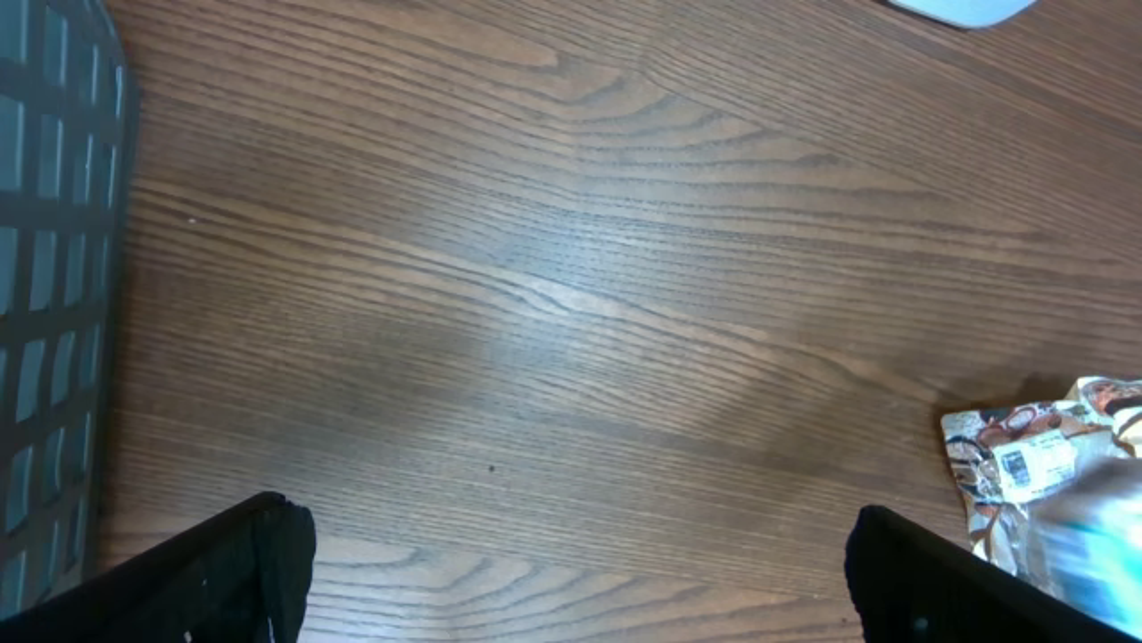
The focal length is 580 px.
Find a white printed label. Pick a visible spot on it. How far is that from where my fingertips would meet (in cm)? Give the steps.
Where the fingertips would meet: pixel (569, 528), depth: about 9.5 cm
White printed label: pixel (1037, 458), depth: about 37.7 cm
Forward = object depth - fingertip depth = 37.7 - 9.5 = 28.2 cm
Right of the fingertips: about 30.6 cm
Down from the fingertips: about 5.5 cm
Distance = sqrt(forward^2 + right^2 + down^2) = sqrt(28.2^2 + 30.6^2 + 5.5^2) = 42.0 cm
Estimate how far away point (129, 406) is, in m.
0.283
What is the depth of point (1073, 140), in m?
0.405
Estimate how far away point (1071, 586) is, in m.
0.395
